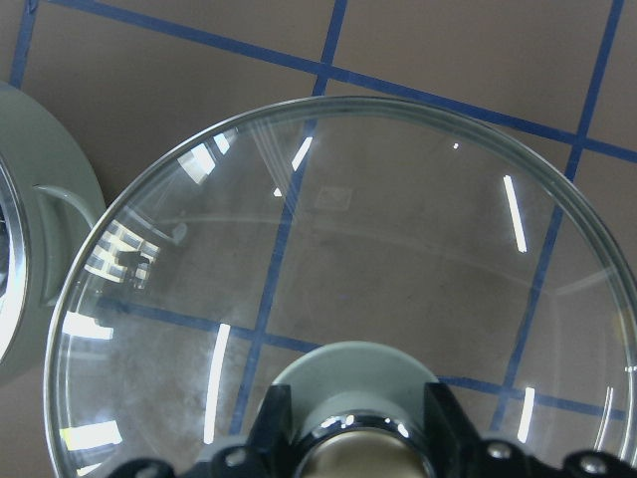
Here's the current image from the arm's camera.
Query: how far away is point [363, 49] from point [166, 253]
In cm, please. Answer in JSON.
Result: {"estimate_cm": 26.5}
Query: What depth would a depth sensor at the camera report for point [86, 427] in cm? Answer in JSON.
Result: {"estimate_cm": 19.0}
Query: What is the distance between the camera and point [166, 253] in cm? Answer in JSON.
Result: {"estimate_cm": 21.1}
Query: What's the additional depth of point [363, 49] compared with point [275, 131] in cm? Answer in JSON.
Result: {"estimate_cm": 18.9}
